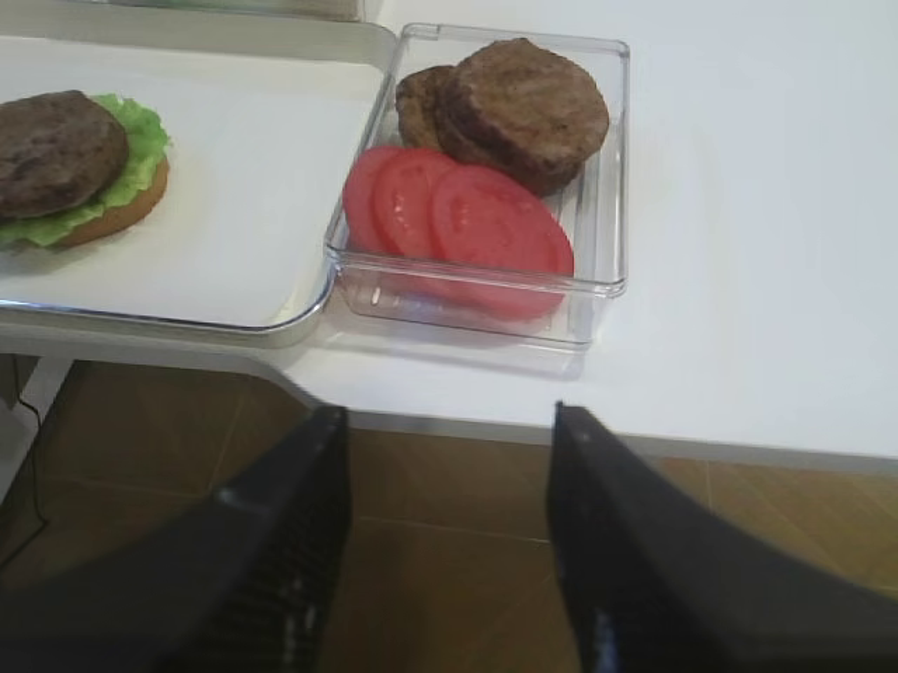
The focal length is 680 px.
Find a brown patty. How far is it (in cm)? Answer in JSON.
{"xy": [515, 97], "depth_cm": 37.2}
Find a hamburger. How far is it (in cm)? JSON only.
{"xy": [82, 160], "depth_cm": 33.8}
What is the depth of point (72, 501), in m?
1.148
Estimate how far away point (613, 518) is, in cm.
8.2
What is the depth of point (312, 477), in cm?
9.2
